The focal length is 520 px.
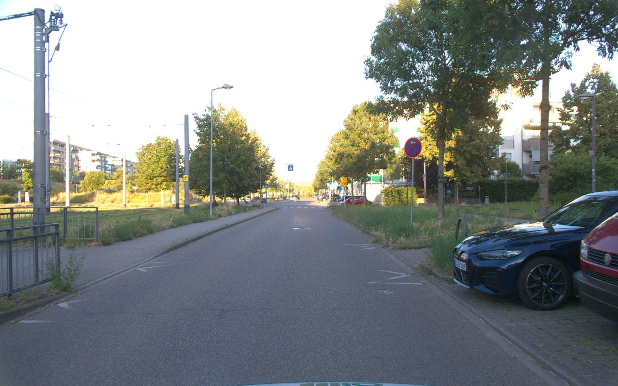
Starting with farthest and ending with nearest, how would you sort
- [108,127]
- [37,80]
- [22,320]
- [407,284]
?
[108,127]
[37,80]
[407,284]
[22,320]

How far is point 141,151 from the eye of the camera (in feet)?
235

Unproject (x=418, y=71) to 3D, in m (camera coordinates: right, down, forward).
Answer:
(3.51, -3.80, 17.44)

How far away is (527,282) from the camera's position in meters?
6.67

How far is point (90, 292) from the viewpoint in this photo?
8.35 metres

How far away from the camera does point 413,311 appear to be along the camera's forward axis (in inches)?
269

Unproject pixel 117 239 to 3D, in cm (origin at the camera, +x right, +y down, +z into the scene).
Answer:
(-578, 138, 1526)

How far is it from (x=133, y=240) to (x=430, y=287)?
10549mm

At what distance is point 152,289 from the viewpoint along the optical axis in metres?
8.56

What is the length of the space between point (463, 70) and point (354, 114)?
27.3 metres

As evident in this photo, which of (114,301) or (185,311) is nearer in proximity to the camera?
(185,311)

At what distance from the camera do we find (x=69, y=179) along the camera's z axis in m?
44.3

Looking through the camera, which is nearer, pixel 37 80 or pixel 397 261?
pixel 397 261

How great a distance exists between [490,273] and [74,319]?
552cm

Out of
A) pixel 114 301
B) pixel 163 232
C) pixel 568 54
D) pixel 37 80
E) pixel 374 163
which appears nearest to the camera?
pixel 114 301

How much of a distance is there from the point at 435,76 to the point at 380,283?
1088 cm

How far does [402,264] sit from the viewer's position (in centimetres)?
1140

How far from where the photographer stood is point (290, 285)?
338 inches

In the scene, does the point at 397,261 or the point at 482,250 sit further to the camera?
the point at 397,261

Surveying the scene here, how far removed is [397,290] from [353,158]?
3505cm

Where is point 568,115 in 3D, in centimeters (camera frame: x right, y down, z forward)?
(2223, -620, 4536)

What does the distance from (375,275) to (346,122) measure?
107 ft

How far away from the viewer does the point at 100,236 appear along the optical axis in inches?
570
